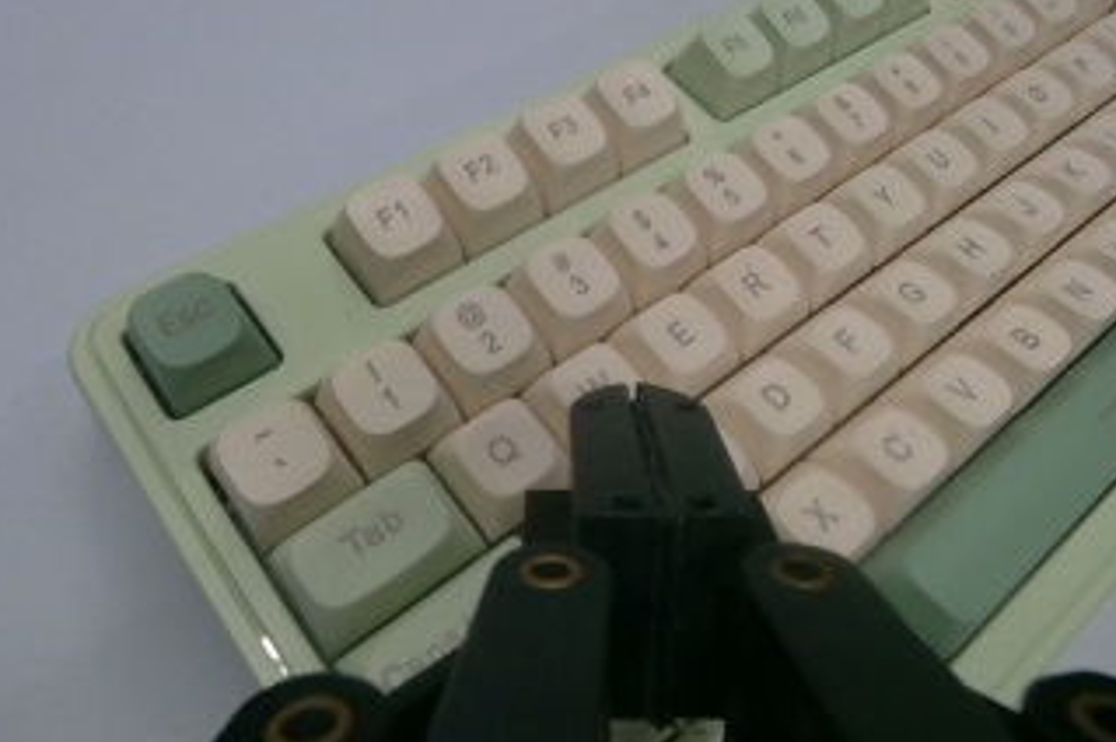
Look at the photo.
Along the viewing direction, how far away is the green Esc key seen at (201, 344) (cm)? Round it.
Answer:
12 centimeters
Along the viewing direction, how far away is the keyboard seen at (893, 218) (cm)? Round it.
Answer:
15 centimeters
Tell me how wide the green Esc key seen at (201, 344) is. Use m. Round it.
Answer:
0.02 meters
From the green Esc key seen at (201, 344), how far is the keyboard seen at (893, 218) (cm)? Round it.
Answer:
13 centimeters
